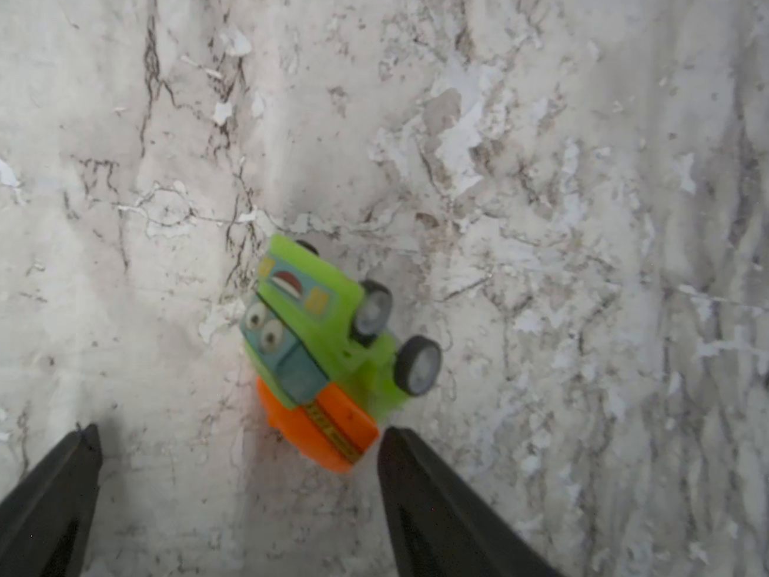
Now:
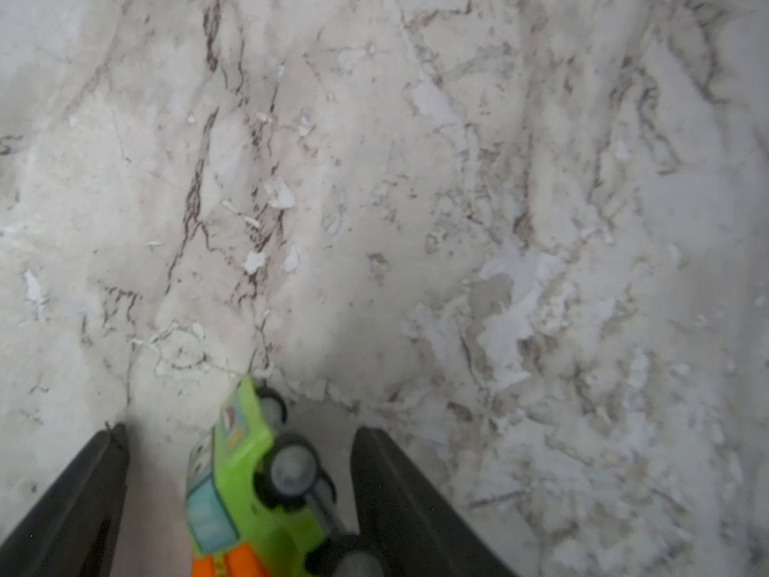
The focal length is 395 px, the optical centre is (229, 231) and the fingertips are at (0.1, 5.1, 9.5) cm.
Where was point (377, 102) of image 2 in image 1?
out of view
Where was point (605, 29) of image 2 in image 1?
out of view
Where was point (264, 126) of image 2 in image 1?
out of view
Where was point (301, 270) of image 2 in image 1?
[268, 114]
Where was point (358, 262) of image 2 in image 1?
[320, 97]
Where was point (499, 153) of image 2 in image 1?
out of view
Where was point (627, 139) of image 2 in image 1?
out of view
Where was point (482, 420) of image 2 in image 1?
[447, 223]
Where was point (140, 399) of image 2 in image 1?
[137, 260]
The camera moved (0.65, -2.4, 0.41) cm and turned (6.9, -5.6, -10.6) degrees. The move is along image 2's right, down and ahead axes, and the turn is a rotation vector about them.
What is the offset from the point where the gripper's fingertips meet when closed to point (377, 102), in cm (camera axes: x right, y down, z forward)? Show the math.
In image 1: out of view, so can't triangulate
Estimated depth ≈ 11.4 cm
Right of the camera ≈ 4.3 cm
Down from the camera ≈ -3.5 cm
Offset = (right, down, depth) - fingertips = (4.3, -3.5, 11.4) - (0.1, 5.1, 9.5) = (4.2, -8.6, 1.9) cm
Is that point where the fingertips would close? no
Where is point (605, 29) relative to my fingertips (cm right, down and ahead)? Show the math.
In image 1: out of view, so can't triangulate
Estimated depth ≈ 12.5 cm
Right of the camera ≈ 11.9 cm
Down from the camera ≈ -6.0 cm
Offset = (right, down, depth) - fingertips = (11.9, -6.0, 12.5) - (0.1, 5.1, 9.5) = (11.8, -11.1, 3.0) cm
Is that point where the fingertips would close? no
